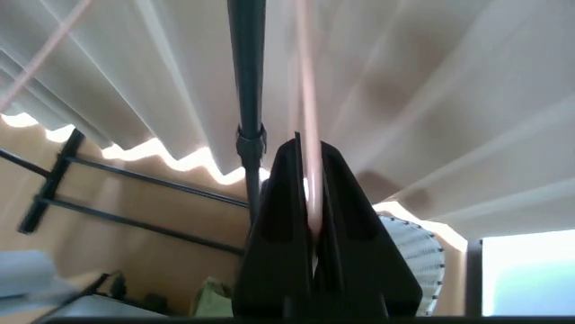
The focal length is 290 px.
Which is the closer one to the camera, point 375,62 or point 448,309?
point 375,62

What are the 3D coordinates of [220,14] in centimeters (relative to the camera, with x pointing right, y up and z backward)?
(-9.7, 22.4, -44.4)

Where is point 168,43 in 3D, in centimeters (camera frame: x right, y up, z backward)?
(-19.6, 20.1, -49.4)

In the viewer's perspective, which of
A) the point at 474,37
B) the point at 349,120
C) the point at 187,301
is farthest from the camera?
the point at 187,301

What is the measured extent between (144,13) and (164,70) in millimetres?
154

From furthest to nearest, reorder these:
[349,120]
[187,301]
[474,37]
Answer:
[187,301] → [349,120] → [474,37]

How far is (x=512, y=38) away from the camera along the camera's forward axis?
37.5 cm

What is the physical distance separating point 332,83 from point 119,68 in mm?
433

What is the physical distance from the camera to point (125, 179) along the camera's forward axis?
1.03m

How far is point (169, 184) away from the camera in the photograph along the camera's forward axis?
1041mm

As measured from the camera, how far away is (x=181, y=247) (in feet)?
3.25

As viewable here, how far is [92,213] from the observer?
0.99 meters

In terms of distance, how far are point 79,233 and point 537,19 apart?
4.053 ft

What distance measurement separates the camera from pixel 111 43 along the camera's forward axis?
0.52 metres

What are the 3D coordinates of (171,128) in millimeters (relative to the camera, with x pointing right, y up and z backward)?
(-343, 105, -888)

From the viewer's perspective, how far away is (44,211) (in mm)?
975

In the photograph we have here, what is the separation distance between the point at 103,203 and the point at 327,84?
888mm

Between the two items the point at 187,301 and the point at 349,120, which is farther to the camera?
the point at 187,301

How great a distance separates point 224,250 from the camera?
3.287 ft

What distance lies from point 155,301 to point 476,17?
41.19 inches

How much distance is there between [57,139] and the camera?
1036mm

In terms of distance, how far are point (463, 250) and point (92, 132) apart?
136.5 cm

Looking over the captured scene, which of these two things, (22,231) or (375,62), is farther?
(22,231)
